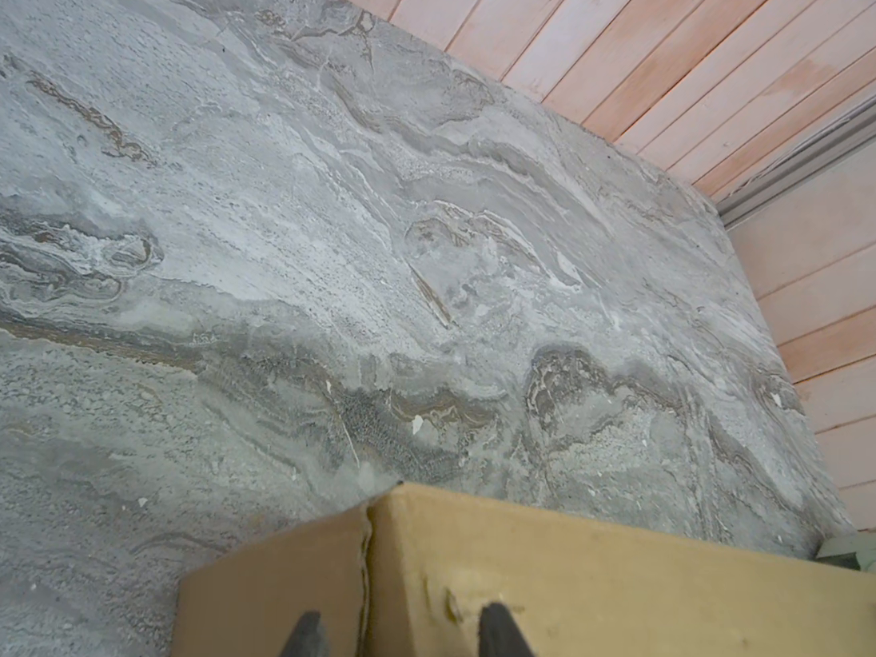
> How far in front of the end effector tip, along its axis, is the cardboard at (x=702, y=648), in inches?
1.0 inches
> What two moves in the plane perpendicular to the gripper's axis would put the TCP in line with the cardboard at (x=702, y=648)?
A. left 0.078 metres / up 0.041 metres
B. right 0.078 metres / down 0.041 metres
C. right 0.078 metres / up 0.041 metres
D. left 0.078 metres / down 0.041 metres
B. right 0.078 metres / down 0.041 metres
